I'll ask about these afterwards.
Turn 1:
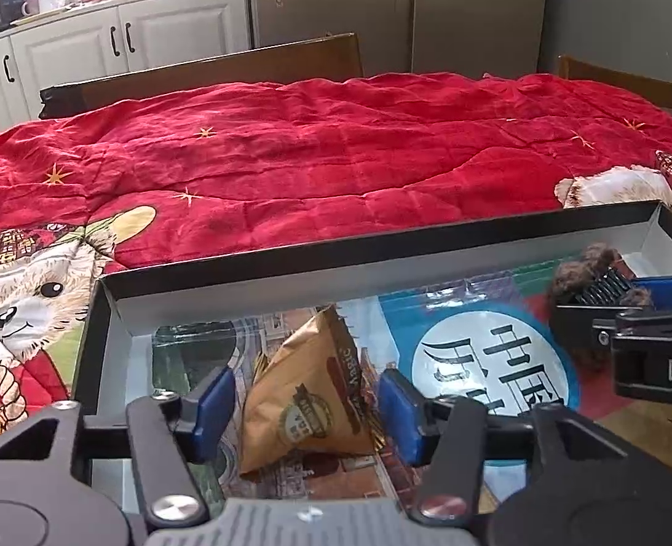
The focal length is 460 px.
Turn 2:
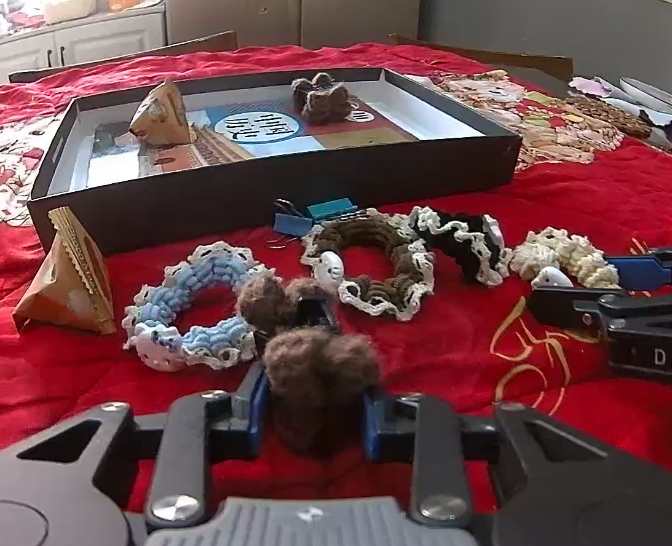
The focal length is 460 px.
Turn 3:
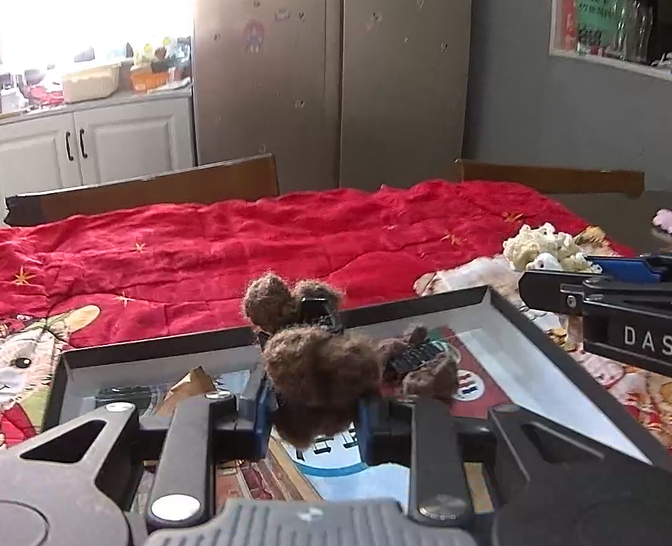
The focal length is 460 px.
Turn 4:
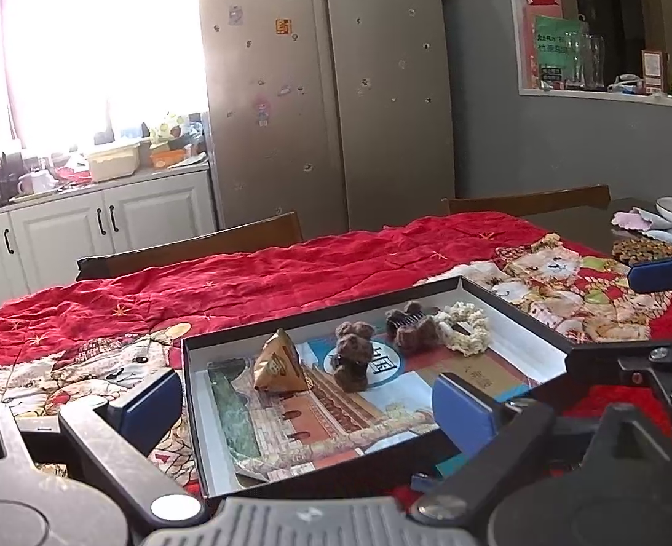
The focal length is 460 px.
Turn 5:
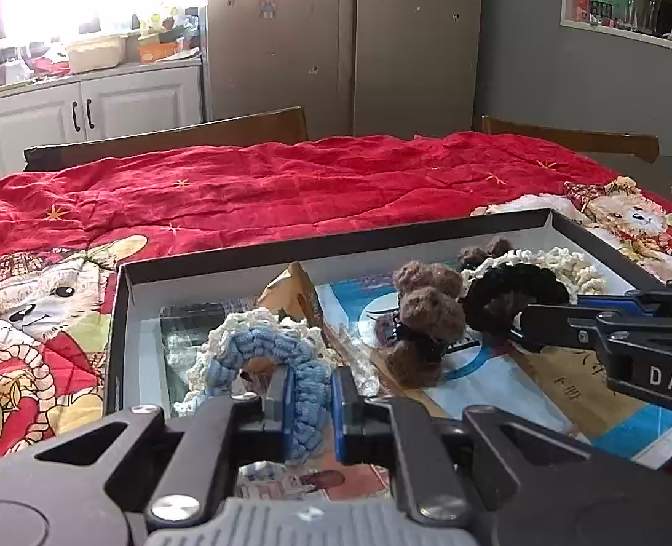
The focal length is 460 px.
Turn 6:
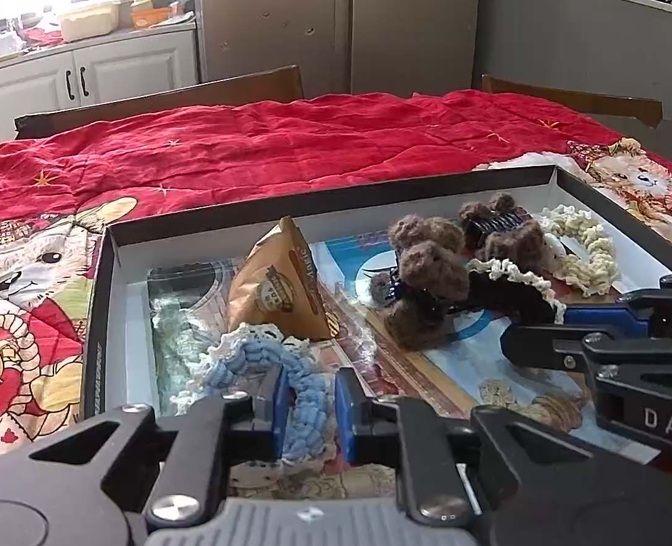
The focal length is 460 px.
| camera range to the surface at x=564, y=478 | 0.064 meters |
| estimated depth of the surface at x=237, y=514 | 0.058 meters |
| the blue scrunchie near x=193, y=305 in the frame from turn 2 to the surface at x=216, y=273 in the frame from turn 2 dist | 0.019 meters |
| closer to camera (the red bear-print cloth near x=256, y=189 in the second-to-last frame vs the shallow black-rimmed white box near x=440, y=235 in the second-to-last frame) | the shallow black-rimmed white box |
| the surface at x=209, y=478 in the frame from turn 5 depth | 0.067 meters |
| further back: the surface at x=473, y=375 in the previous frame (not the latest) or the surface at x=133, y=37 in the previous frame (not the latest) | the surface at x=133, y=37 in the previous frame (not the latest) |
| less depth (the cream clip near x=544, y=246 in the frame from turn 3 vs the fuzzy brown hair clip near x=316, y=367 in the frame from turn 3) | the fuzzy brown hair clip |
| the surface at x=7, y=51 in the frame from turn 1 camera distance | 1.218 meters |
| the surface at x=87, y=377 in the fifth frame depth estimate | 0.217 meters |
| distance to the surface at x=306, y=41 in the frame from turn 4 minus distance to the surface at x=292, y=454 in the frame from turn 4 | 1.099 meters |
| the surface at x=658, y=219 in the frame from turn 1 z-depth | 0.237 meters |
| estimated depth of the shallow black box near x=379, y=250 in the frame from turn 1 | 0.210 meters |
